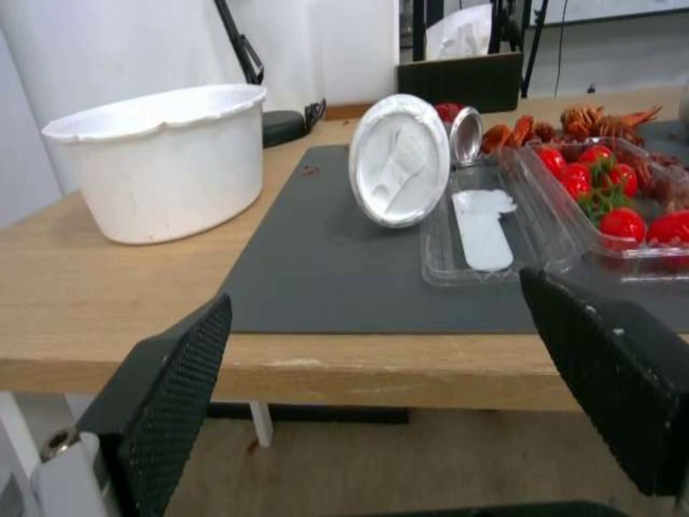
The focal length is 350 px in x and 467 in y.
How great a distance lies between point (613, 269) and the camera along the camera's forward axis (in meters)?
0.228

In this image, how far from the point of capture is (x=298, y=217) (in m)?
0.375

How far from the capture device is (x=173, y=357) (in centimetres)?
8.4

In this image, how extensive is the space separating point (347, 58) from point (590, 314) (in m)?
0.720

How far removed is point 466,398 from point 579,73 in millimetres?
2972

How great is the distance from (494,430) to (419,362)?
1018mm

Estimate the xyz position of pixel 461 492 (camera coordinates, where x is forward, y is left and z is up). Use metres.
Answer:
(0.928, -0.314, -0.461)

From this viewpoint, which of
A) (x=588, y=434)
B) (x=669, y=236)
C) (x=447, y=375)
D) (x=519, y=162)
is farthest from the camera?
(x=588, y=434)

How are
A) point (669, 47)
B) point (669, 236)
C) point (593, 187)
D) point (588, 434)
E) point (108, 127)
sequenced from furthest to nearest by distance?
point (669, 47) → point (588, 434) → point (108, 127) → point (593, 187) → point (669, 236)

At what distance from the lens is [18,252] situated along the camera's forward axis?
15.19 inches

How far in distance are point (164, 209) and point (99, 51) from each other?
69.6 centimetres

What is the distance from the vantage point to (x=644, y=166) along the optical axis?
319 millimetres

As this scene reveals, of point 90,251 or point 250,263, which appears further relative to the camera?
point 90,251

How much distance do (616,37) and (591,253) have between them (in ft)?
9.658

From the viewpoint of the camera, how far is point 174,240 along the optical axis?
1.200ft

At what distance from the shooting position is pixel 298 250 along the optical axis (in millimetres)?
321

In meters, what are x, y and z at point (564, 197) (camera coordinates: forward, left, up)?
(0.274, -0.175, 0.038)

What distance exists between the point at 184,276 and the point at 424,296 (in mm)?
210

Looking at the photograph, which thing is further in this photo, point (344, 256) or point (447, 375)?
point (344, 256)

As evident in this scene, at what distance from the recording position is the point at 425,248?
0.933 feet

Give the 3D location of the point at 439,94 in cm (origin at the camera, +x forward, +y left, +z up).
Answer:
(65.7, -18.1, 23.7)

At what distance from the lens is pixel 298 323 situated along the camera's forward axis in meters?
0.240
